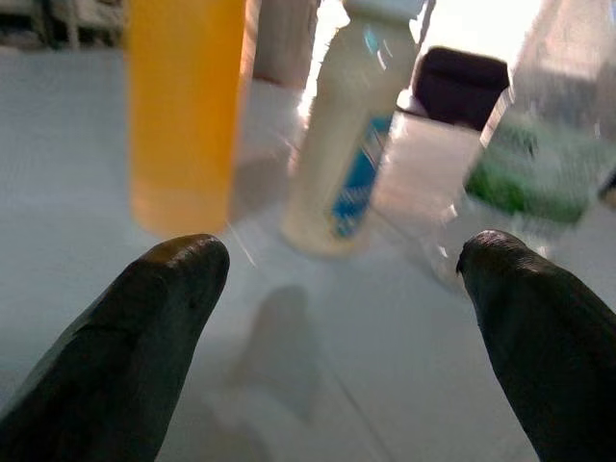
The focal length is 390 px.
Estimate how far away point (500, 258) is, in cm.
8.9
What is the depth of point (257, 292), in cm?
18.1
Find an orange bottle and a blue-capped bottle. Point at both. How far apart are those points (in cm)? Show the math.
Orange bottle: pixel (185, 42), depth: about 16.1 cm
Blue-capped bottle: pixel (367, 69), depth: about 17.6 cm
Gap across the image: about 7.8 cm
Depth gap = 17.6 - 16.1 = 1.5 cm
Straight-line distance = sqrt(gap across the image^2 + depth gap^2) = sqrt(7.8^2 + 1.5^2) = 7.9 cm
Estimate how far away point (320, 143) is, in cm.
19.7
